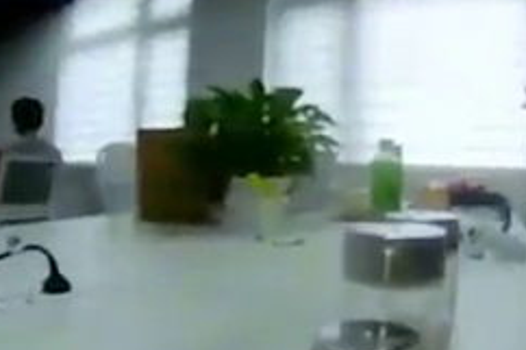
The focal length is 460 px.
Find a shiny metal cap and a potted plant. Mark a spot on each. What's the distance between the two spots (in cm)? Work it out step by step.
Shiny metal cap: at (385, 253), depth: about 21.6 cm
Potted plant: at (255, 138), depth: about 107.0 cm
Gap across the image: about 22.4 cm
Depth gap = 107.0 - 21.6 = 85.4 cm
Distance = sqrt(gap across the image^2 + depth gap^2) = sqrt(22.4^2 + 85.4^2) = 88.3 cm
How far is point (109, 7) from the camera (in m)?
3.638
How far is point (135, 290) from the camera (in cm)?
53.3
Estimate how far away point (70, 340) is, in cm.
35.1
